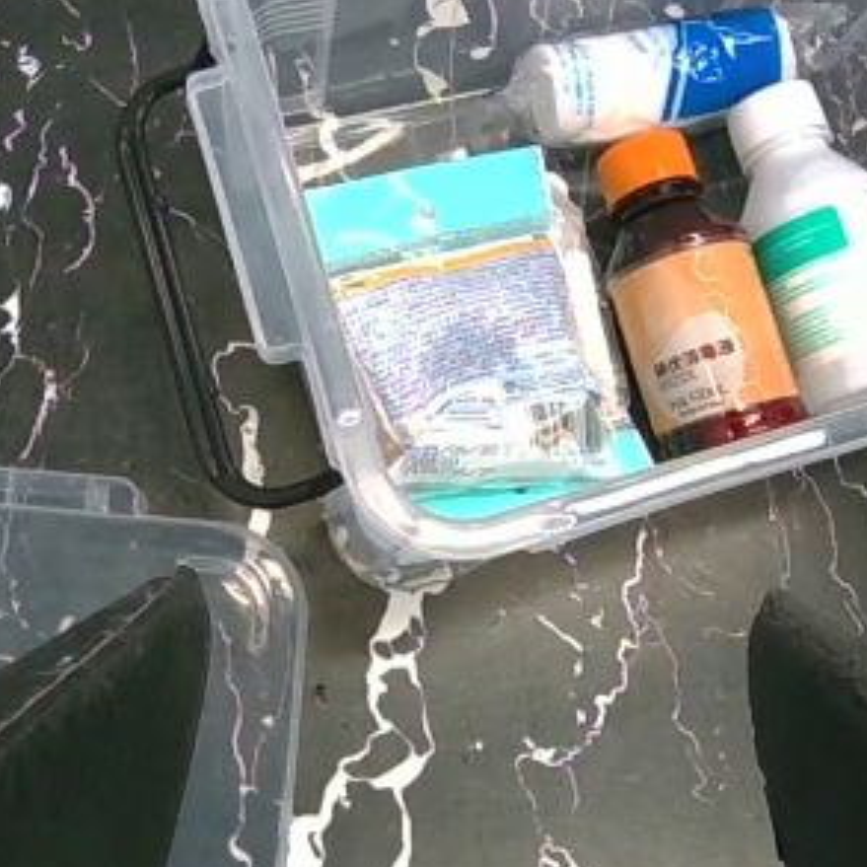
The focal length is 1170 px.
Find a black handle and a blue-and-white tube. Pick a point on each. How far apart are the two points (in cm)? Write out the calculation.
Black handle: at (161, 282), depth ≈ 28.4 cm
Blue-and-white tube: at (655, 60), depth ≈ 35.5 cm
Gap in the image plane ≈ 15.4 cm
Depth gap = 35.5 - 28.4 = 7.1 cm
Straight-line distance = sqrt(gap in the image plane^2 + depth gap^2) = sqrt(15.4^2 + 7.1^2) = 17.0 cm
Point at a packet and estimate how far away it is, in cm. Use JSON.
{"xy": [463, 326], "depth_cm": 31.4}
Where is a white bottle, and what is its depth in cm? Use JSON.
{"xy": [832, 252], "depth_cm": 34.0}
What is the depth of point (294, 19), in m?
0.308
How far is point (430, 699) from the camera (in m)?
0.340
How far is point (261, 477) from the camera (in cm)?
34.3
